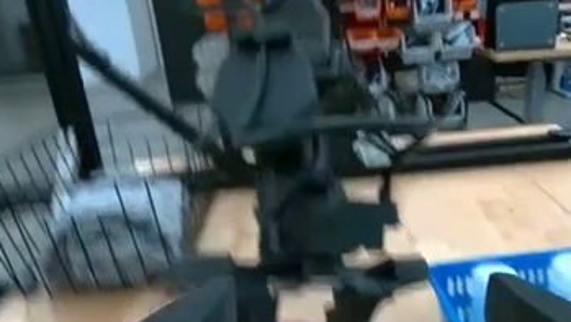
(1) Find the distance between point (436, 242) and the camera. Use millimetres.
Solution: Approx. 551 millimetres.
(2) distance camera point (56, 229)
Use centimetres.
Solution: Approx. 51.9 centimetres.
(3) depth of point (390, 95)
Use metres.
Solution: Approx. 2.347 metres.
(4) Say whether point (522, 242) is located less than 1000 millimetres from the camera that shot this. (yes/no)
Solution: Yes.
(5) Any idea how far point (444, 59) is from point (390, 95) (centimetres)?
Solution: Approx. 27.8 centimetres.
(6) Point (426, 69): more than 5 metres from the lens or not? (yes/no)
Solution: No.
